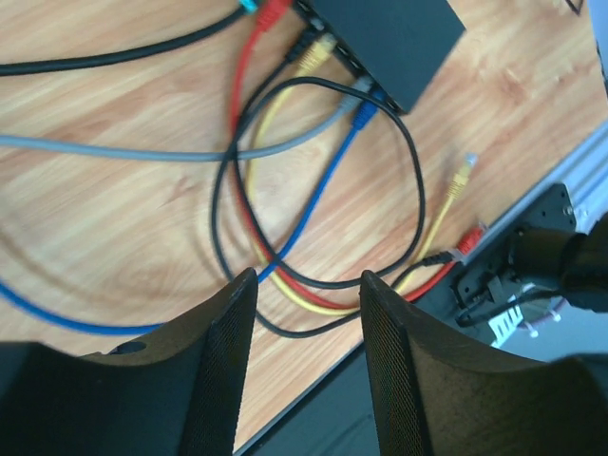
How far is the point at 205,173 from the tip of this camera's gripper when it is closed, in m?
0.15

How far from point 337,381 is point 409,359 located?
0.28 meters

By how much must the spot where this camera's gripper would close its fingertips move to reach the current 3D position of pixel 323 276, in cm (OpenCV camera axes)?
(1.2, 1.9, 17.1)

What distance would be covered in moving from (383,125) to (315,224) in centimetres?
10.8

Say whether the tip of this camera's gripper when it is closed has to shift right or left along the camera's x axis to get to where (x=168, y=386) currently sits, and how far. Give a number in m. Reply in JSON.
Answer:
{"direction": "left", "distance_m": 0.022}

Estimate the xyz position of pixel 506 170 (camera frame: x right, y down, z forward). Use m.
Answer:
(0.217, -0.066, 0.406)

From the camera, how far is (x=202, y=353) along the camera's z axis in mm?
77

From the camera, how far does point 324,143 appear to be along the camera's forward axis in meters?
0.31

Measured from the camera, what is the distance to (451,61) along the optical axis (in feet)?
1.17

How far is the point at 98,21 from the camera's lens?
22.9 cm

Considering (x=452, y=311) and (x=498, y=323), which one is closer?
(x=452, y=311)

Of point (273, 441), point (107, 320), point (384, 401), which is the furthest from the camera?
point (273, 441)

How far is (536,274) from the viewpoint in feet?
1.23

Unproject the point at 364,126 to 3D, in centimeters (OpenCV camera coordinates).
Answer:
(4.7, -9.0, 32.1)

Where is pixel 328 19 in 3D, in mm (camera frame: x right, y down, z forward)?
(13, -154, 268)

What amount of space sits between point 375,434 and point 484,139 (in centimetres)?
32.0

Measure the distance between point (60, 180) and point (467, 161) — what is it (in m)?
0.32

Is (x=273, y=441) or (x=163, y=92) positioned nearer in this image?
(x=163, y=92)

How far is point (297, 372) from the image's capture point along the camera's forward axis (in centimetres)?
32.1

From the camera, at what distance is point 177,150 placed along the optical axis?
0.26m

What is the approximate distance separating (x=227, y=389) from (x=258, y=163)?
8.17 inches

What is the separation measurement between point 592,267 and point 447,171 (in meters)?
0.15

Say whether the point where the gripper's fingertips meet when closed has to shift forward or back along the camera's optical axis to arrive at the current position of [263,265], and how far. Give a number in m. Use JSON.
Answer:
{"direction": "forward", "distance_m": 0.144}

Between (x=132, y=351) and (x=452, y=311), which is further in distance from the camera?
(x=452, y=311)

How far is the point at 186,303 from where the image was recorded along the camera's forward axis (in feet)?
0.89

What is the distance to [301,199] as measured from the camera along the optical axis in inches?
11.92

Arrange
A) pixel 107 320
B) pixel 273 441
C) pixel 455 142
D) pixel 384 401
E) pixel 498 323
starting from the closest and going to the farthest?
1. pixel 384 401
2. pixel 107 320
3. pixel 273 441
4. pixel 455 142
5. pixel 498 323
